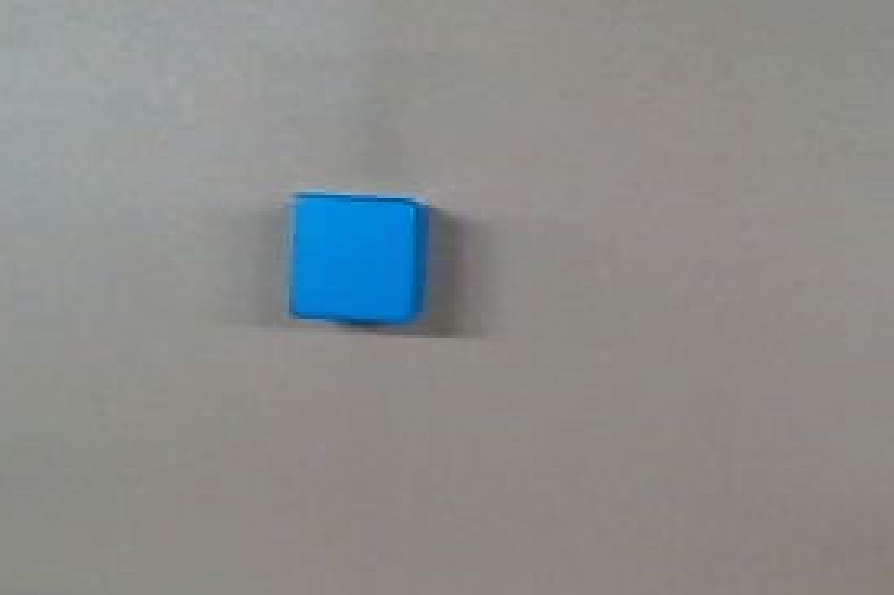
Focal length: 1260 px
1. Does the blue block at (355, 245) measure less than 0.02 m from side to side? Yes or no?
No
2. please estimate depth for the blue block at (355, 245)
~49.2 cm
